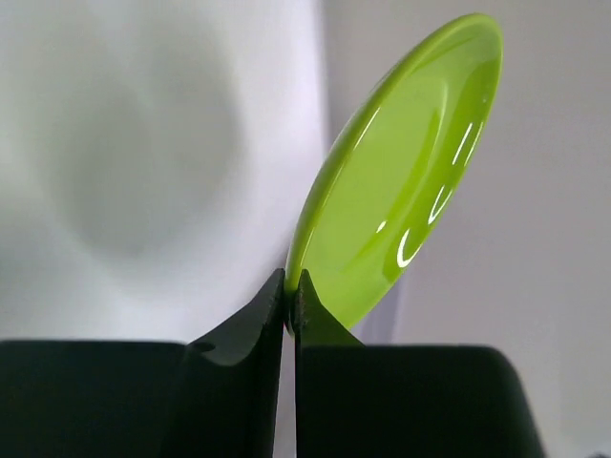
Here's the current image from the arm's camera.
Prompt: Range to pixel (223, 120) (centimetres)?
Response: 25.7 centimetres.

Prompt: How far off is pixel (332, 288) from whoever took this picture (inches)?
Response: The camera is 7.7 inches from pixel (332, 288).

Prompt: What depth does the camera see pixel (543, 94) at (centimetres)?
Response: That's 35.8 centimetres.

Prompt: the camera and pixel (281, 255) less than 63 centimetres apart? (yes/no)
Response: yes

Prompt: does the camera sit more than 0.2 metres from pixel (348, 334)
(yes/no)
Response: no

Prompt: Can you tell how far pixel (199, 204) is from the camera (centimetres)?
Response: Its depth is about 25.7 centimetres.

